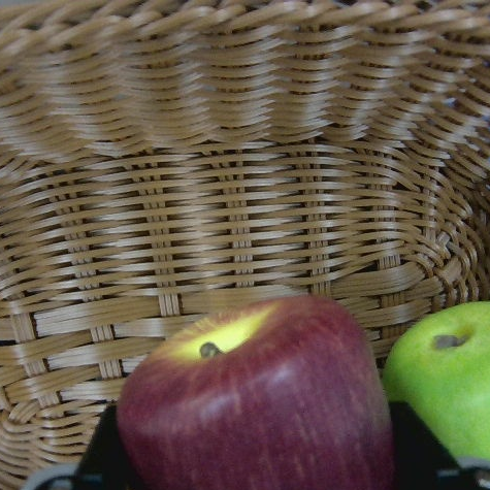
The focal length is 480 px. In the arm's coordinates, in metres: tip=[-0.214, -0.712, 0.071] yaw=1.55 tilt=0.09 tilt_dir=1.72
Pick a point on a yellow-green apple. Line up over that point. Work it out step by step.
Yellow-green apple: pixel (476, 383)
Spot straight below the gripper: (255, 420)
Gap right in the picture ≈ 0.076 m
Gap up in the picture ≈ 0.010 m
Picture right, in the arm's axes = (cos(yaw), sin(yaw)) = (cos(1.55), sin(1.55)) = (0.021, 1.000)
Picture up, in the arm's axes = (-sin(yaw), cos(yaw)) = (-1.000, 0.021)
Move = gap right × picture right + gap up × picture up = 0.076 × (0.021, 1.000) + 0.010 × (-1.000, 0.021) = (-0.008, 0.076) m
Target = tip + move = (-0.214, -0.712) + (-0.008, 0.076) = (-0.222, -0.636) m
Length of the move = √((-0.008)² + 0.076²) = 0.076 m
Already lined up (within 0.02 m)? 0.076 ≥ 0.02, so no
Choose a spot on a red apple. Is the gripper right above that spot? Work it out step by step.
Red apple: pixel (250, 423)
Spot straight below the gripper: (255, 420)
Gap right in the picture ≈ -0.007 m
Gap up in the picture ≈ 0.019 m
Picture right, in the arm's axes = (cos(yaw), sin(yaw)) = (cos(1.55), sin(1.55)) = (0.021, 1.000)
Picture up, in the arm's axes = (-sin(yaw), cos(yaw)) = (-1.000, 0.021)
Move = gap right × picture right + gap up × picture up = -0.007 × (0.021, 1.000) + 0.019 × (-1.000, 0.021) = (-0.019, -0.007) m
Target = tip + move = (-0.214, -0.712) + (-0.019, -0.007) = (-0.233, -0.719) m
Length of the move = √((-0.019)² + (-0.007)²) = 0.02025 m
Lined up (within 0.02 m)? 0.02025 ≥ 0.02, so no
